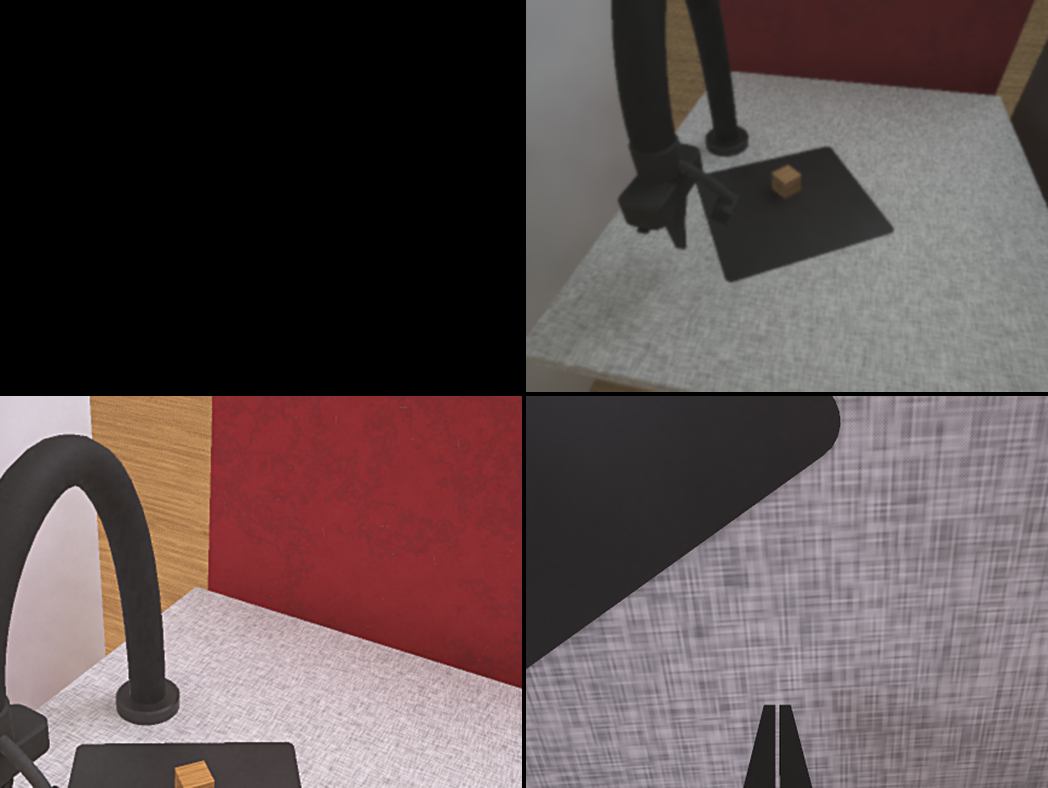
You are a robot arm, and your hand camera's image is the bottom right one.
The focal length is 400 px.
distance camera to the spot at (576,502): 12 cm.
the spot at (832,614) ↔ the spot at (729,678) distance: 4 cm.
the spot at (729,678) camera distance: 14 cm.
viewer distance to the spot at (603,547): 12 cm.
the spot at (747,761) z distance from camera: 16 cm.
